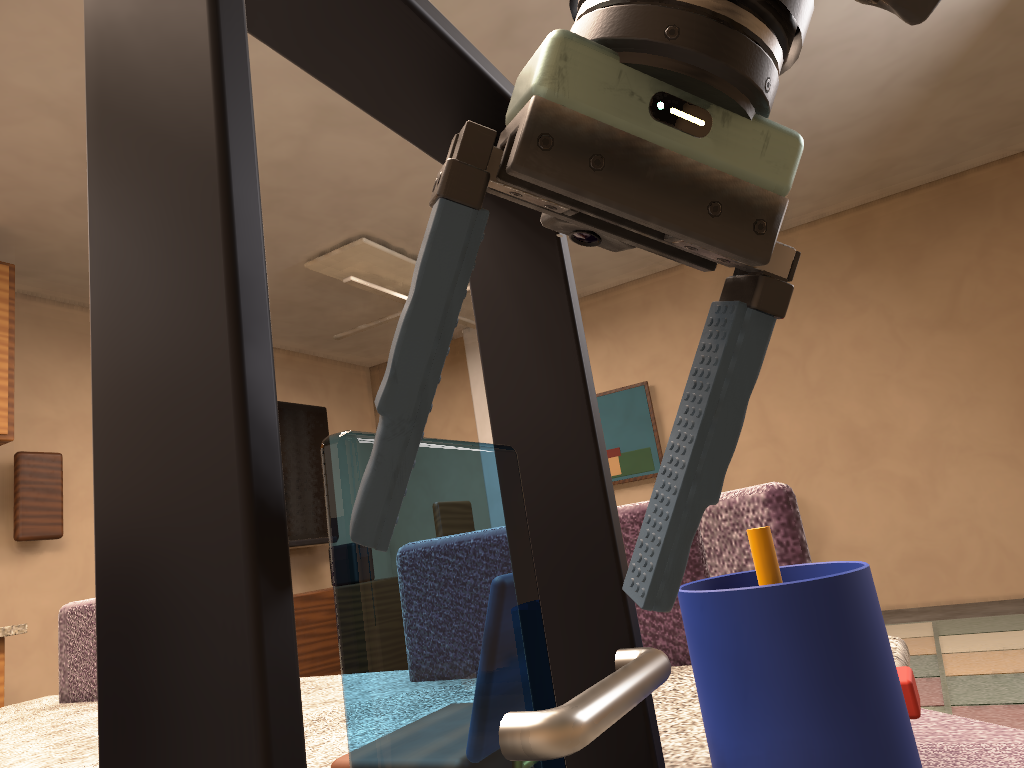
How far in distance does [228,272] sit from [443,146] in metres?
0.284

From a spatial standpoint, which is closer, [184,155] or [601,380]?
[184,155]

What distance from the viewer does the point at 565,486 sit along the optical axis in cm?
41.1

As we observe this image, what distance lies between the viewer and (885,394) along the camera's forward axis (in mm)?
5644

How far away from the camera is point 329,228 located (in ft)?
15.970

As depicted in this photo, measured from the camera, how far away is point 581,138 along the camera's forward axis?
186mm

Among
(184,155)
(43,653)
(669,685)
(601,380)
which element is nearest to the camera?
(184,155)

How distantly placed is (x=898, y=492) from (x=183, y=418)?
623.1 centimetres

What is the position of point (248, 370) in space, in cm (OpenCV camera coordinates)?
(-7.3, -0.4, 19.4)

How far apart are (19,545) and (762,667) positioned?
5.559 m

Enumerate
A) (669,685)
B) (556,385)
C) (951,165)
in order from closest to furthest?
(556,385), (669,685), (951,165)

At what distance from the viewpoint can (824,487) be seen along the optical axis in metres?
5.781

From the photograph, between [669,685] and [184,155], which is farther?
[669,685]

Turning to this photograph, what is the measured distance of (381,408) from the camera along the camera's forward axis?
19.1 centimetres

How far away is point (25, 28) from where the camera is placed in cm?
283.6

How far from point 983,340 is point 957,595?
76.41 inches

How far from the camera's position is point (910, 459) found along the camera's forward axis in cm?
550.3

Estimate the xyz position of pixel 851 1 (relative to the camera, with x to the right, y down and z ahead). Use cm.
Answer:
(166.9, -188.0, 344.1)

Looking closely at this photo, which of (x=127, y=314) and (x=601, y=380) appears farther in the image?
(x=601, y=380)

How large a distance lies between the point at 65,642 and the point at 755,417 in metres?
5.543

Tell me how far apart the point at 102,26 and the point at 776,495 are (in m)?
0.932

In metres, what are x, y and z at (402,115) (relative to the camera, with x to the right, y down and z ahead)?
(-0.065, -0.159, 0.414)

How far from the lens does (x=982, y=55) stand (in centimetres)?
406.0
